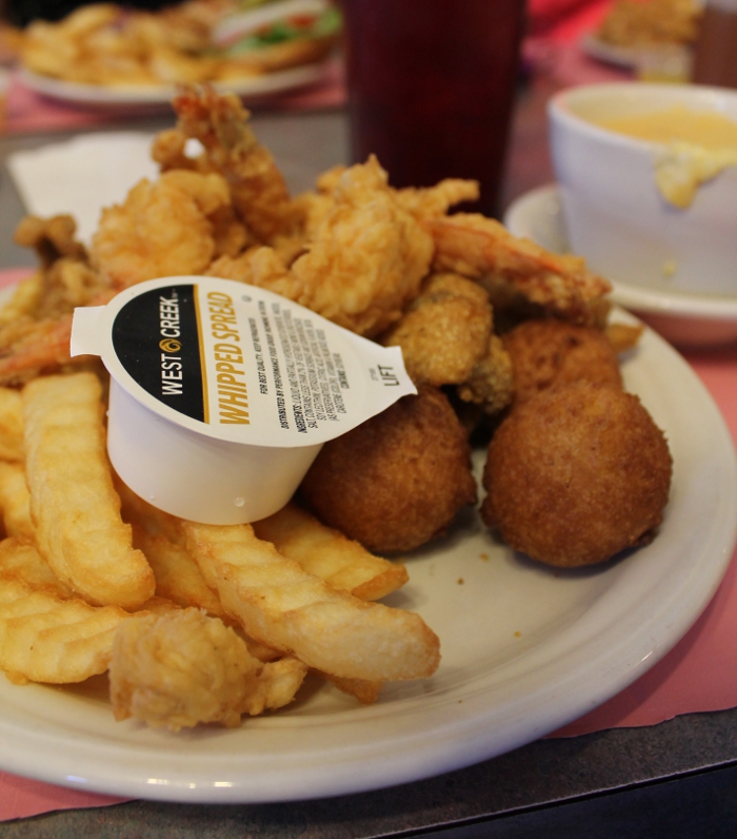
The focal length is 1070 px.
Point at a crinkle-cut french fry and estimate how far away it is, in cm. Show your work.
Location: (309, 610)
Endpoints: (186, 543), (431, 674)
Span in pixels = √((431 - 186)² + (674 - 543)²) = 278 px
Real span ≈ 4.7 cm
Distance = focal length · real span / span in pixels = 1070 · 4.7 / 278 = 18.1 cm
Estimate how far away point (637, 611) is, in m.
0.196
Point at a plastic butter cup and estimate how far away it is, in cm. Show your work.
Location: (226, 393)
Endpoints: (72, 352), (416, 390)
Span in pixels = √((416 - 72)² + (390 - 352)²) = 346 px
Real span ≈ 6.7 cm
Distance = focal length · real span / span in pixels = 1070 · 6.7 / 346 = 20.7 cm
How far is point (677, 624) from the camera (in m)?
0.193
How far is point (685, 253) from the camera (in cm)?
29.8
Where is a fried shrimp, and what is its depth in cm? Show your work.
Location: (350, 256)
Endpoints: (211, 273), (423, 231)
Span in pixels = √((423 - 211)² + (273 - 231)²) = 216 px
Real span ≈ 4.7 cm
Distance = focal length · real span / span in pixels = 1070 · 4.7 / 216 = 23.3 cm
